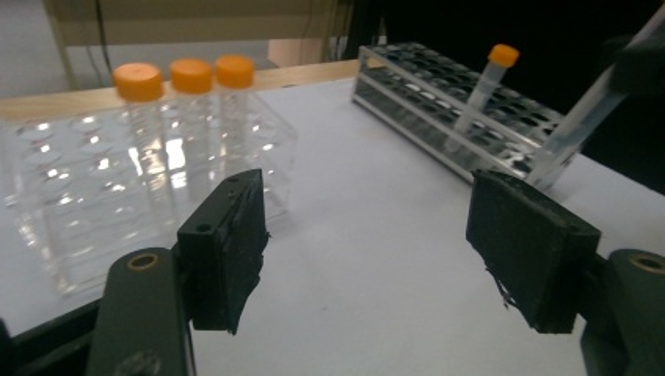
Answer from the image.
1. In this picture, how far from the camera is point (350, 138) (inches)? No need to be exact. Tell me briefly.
From where the picture was taken, point (350, 138) is about 15 in away.
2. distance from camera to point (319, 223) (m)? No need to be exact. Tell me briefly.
Point (319, 223) is at a depth of 0.27 m.
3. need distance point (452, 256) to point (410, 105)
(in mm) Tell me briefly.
Point (452, 256) and point (410, 105) are 181 mm apart.
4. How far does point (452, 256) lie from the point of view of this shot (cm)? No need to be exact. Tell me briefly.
Point (452, 256) sits 27 cm from the camera.
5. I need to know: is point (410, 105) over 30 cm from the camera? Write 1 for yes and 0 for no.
1
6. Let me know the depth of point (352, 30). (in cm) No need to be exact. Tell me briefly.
The distance between the lens and point (352, 30) is 146 cm.
